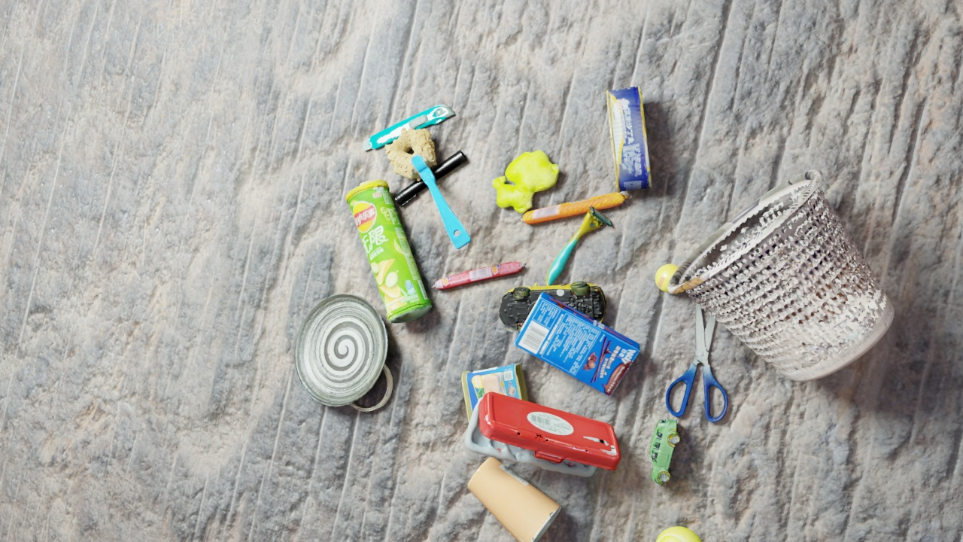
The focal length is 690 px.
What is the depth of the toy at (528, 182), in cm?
103.9
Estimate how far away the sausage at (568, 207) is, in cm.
101.9
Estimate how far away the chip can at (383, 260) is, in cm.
107.2
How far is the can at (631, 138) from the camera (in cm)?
97.7
